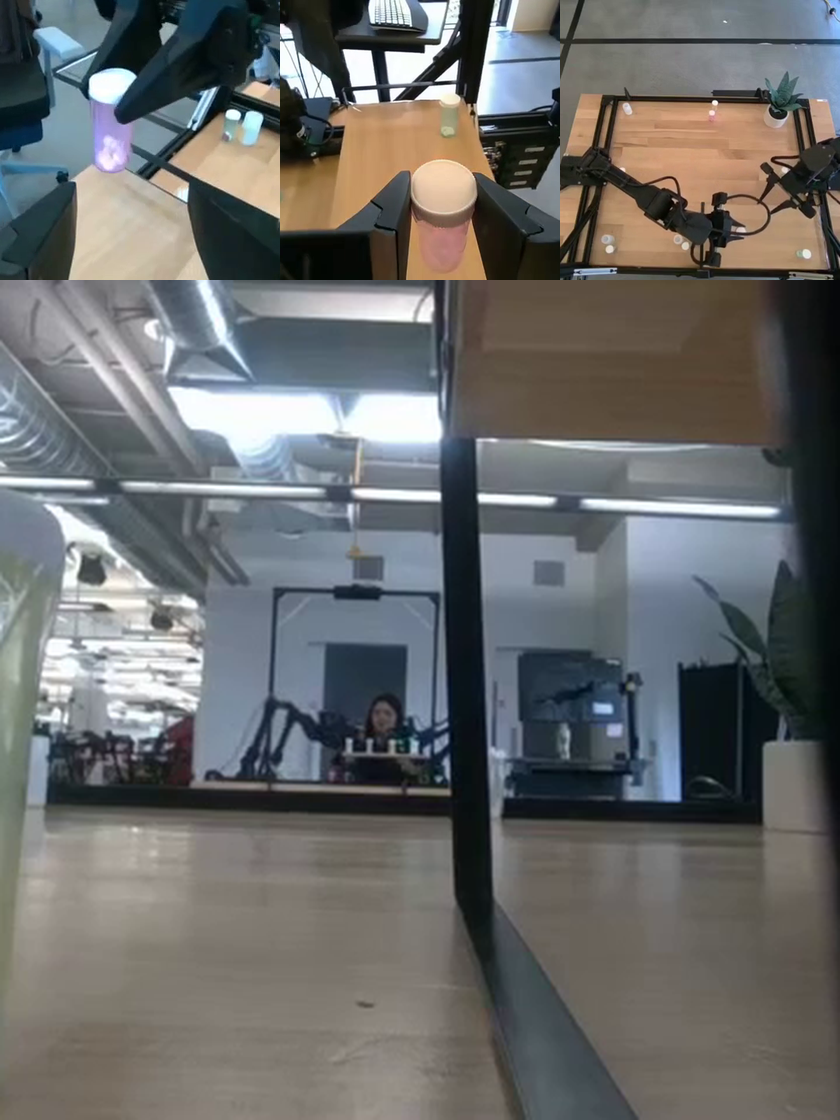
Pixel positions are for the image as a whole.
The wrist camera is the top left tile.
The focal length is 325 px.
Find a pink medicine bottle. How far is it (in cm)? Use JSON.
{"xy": [111, 128], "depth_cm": 18.5}
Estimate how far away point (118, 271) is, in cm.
27.5
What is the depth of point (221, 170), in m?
0.58
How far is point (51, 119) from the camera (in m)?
2.12
